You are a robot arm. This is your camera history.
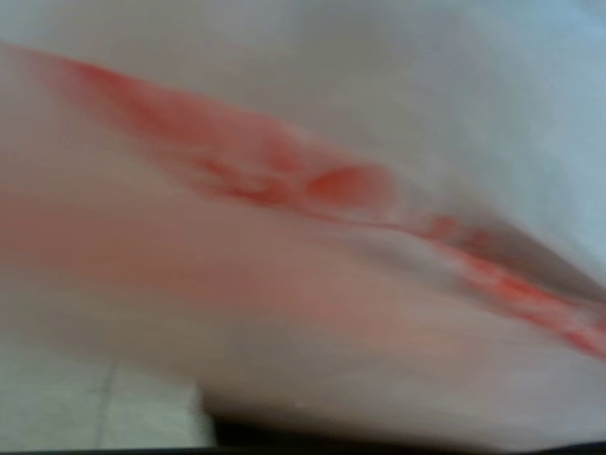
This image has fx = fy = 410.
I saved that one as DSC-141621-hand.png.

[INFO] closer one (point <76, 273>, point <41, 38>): point <41, 38>
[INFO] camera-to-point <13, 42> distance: 26.3 cm
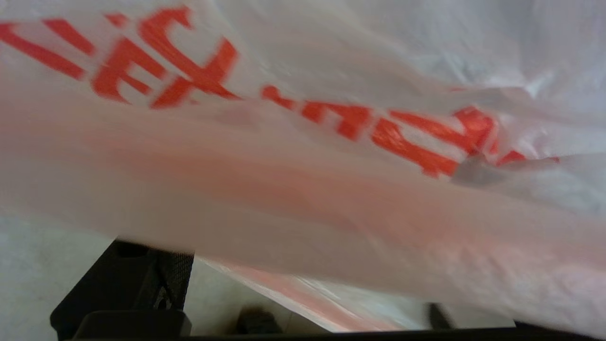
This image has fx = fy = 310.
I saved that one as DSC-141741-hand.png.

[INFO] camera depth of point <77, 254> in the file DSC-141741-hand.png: 42.7 cm
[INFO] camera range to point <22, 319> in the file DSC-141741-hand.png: 44.0 cm
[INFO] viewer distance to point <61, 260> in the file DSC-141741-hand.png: 42.2 cm
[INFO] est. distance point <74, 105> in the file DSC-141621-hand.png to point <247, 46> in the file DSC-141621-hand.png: 13.3 cm
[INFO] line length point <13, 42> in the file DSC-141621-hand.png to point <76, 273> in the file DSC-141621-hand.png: 17.3 cm
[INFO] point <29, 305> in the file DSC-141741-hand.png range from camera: 43.4 cm
